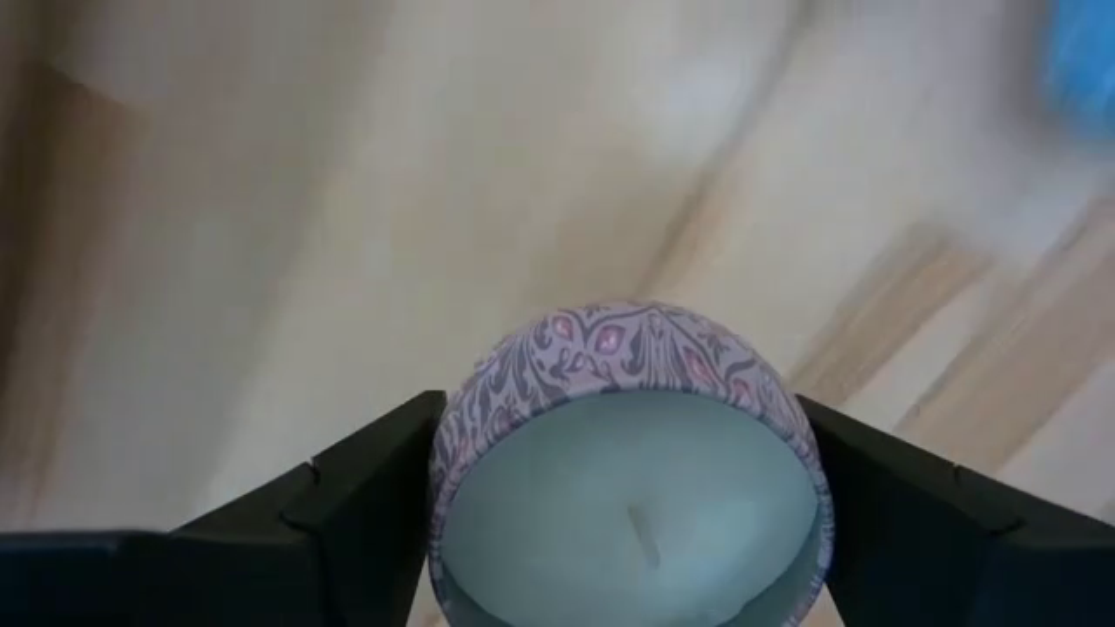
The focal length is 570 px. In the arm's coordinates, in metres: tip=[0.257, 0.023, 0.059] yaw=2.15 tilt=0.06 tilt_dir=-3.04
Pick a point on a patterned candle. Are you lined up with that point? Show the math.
Patterned candle: pixel (631, 471)
Going straight down, the gripper lands at: (615, 416)
Offset right in the image: about 0.000 m
Offset up in the image: about 0.005 m, after correcting for the viewing angle (in raw pixels, the point is below the landing spot)
Image right, in the arm's axes = (cos(yaw), sin(yaw)) = (cos(2.15), sin(2.15)) = (-0.547, 0.837)
Image up, in the arm's axes = (-sin(yaw), cos(yaw)) = (-0.837, -0.547)
Move = offset right * image right + offset up * image up = 0.000 * (-0.547, 0.837) + 0.005 * (-0.837, -0.547) = (-0.004, -0.003) m
New position = tip + move = (0.257, 0.023) + (-0.004, -0.003) = (0.253, 0.020) m
Distance to move = sqrt((-0.004)^2 + (-0.003)^2) = 0.005 m
Lined up (within 0.02 m)? 0.005 < 0.02, so yes
